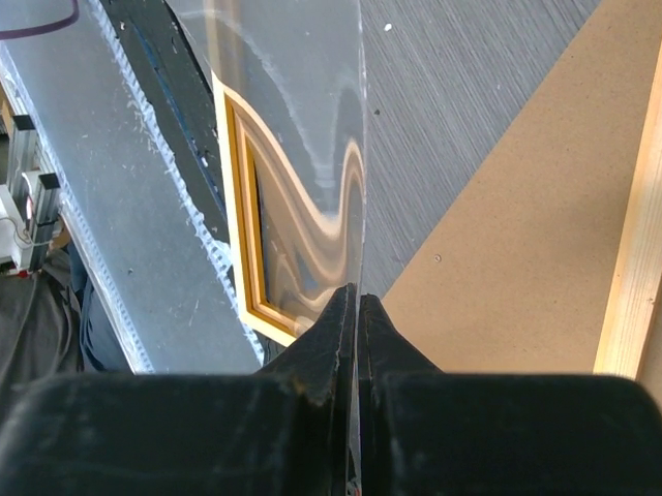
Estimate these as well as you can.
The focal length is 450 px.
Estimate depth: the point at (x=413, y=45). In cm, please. 26.1
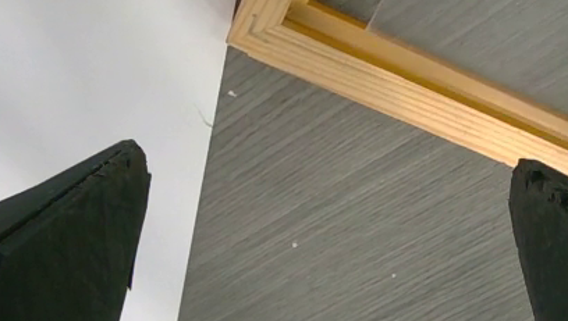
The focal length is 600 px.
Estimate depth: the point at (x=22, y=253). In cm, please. 9.5
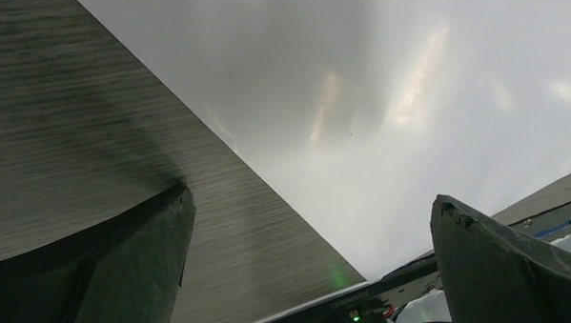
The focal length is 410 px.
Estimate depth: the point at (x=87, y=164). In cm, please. 12.8
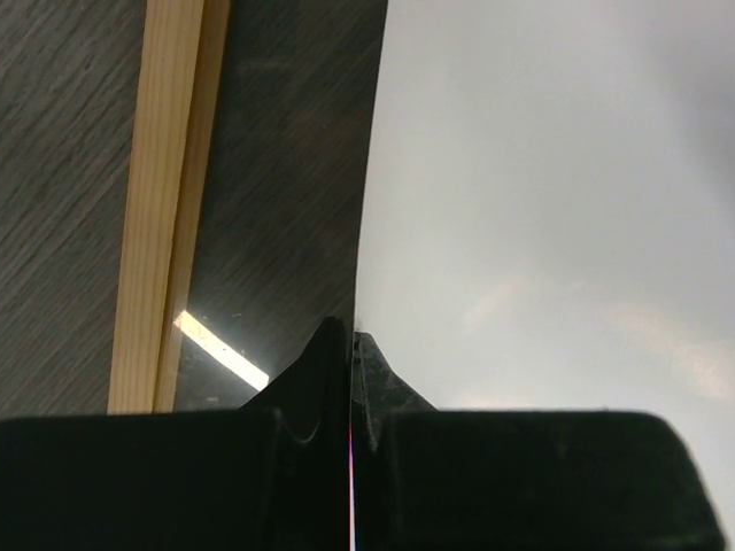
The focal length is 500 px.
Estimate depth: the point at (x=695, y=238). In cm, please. 21.7
